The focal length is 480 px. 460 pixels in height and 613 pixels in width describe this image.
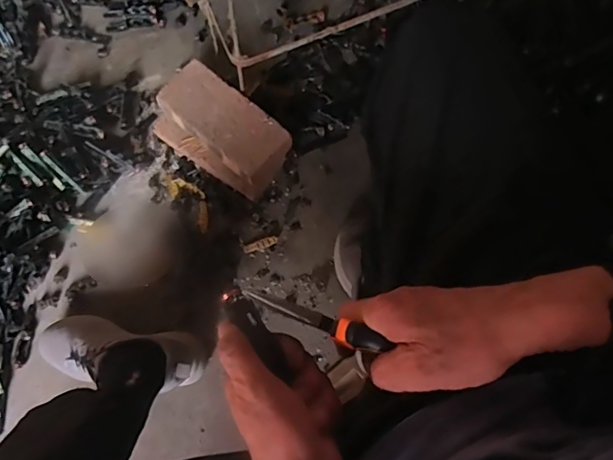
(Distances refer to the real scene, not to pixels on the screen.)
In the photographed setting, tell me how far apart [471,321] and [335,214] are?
0.572 metres

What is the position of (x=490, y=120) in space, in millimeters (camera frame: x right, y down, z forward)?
(146, -87, 406)

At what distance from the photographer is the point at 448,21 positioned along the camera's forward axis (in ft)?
1.469

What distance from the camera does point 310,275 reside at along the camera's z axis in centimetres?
80.5

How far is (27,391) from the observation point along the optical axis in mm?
717

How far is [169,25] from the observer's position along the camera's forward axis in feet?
2.943

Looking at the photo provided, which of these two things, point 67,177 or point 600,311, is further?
point 67,177

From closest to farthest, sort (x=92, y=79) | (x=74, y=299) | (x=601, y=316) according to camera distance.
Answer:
(x=601, y=316) < (x=74, y=299) < (x=92, y=79)

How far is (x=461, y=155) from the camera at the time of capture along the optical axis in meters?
0.407

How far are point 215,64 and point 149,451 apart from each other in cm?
67.3

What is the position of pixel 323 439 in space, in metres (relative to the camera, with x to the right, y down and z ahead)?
(0.010, 0.126, 0.288)

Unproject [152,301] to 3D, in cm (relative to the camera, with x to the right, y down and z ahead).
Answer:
(-25.9, 12.0, 78.6)

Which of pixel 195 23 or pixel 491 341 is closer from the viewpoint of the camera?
pixel 491 341

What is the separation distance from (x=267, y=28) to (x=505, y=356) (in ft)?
2.617

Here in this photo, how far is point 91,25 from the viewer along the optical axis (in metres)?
0.884

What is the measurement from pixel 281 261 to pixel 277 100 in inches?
11.51

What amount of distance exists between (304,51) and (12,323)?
2.257 ft

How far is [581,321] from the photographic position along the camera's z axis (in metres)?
0.274

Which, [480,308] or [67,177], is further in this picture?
[67,177]

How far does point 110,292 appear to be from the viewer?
2.552ft

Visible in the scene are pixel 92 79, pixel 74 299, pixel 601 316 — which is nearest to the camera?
pixel 601 316

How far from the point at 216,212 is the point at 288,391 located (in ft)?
1.841

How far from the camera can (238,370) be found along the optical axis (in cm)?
28.9
